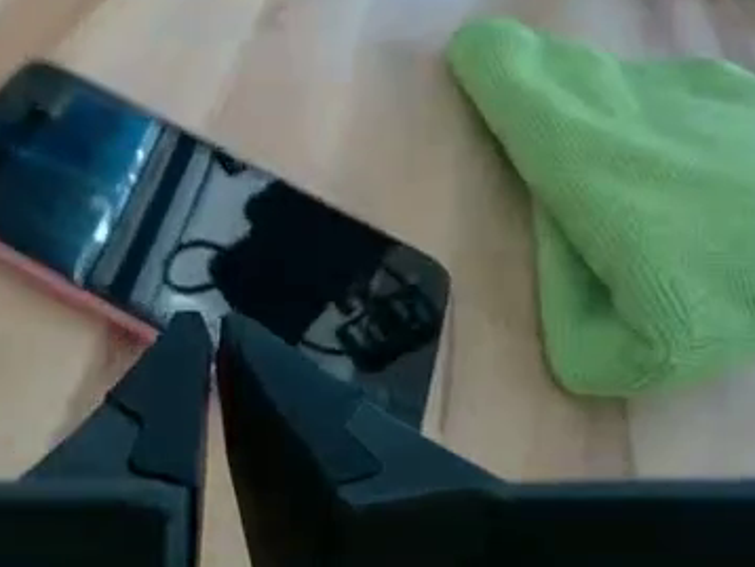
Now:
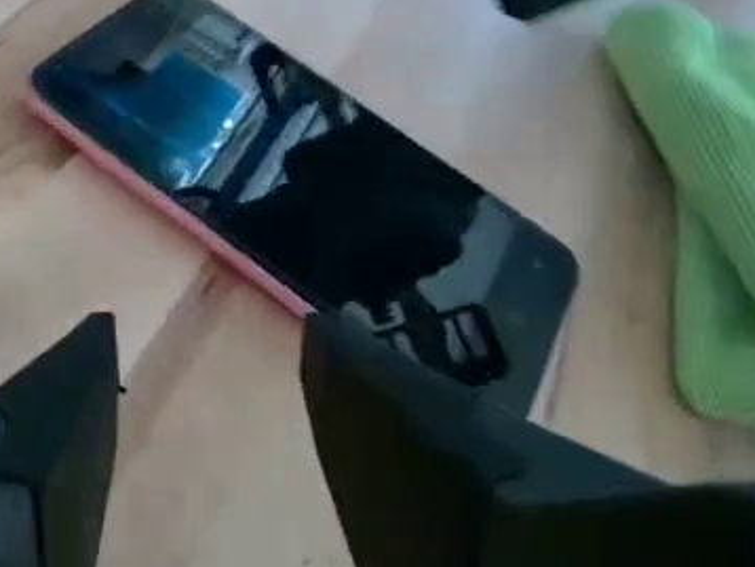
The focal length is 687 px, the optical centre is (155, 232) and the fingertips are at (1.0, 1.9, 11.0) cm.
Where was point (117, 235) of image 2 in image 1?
[14, 321]
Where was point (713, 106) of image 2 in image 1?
[545, 111]
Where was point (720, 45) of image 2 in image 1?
[544, 54]
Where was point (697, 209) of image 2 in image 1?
[545, 208]
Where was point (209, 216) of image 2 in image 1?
[106, 287]
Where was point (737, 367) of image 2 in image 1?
[592, 344]
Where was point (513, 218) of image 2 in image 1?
[388, 242]
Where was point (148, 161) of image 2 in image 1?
[39, 241]
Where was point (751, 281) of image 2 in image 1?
[593, 262]
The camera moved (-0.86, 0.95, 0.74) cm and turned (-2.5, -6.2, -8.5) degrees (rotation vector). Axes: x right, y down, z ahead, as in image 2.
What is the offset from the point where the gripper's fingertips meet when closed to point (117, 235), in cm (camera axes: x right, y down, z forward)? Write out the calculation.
Same point in image 1: (14, 321)
Lens distortion: small
Corrected for the turn = (14, 321) rotated by (2.5, 6.2, 8.5) degrees = (81, 274)
Parallax in y = 274 - 235 = 39 px
Pixels from centre = 274 - 232 = 42 px
Depth = (focal length * move down - pixels from centre * move ahead) / parallax = (687 * 0.95 - 42 * 0.74) / 39 = (652.65 - 31.08) / 39 = 621.57 / 39 = 15.9 cm
Right of the camera = (x - centre x) * depth / focal length = (117 - 155) * 15.9 / 687 = -0.9 cm
Down from the camera = (y - centre y) * depth / focal length = (235 - 232) * 15.9 / 687 = 0.1 cm
From the fingertips = (right, down, depth) - fingertips = (-0.9, 0.1, 15.9) - (1.0, 1.9, 11.0) = (-1.9, -1.8, 4.9) cm
Between the fingers? no
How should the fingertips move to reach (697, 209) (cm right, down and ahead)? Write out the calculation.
Same point in image 1: (545, 208)
Lens distortion: small
Corrected for the turn = (545, 208) rotated by (2.5, 6.2, 8.5) degrees = (652, 243)
Parallax in x = 652 - 697 = -45 px
Pixels from centre = 652 - 155 = 497 px
Depth = (focal length * move right - pixels from centre * move ahead) / parallax = (687 * (-0.86) - 497 * 0.74) / (-45) = (-590.82 - 367.78) / (-45) = -958.6 / (-45) = 21.3 cm
Right of the camera: about 17.0 cm
Down from the camera: about -0.7 cm
From the fingertips = (right, down, depth) - fingertips = (17.0, -0.7, 21.3) - (1.0, 1.9, 11.0) = (16.0, -2.6, 10.3) cm
Between the fingers? no
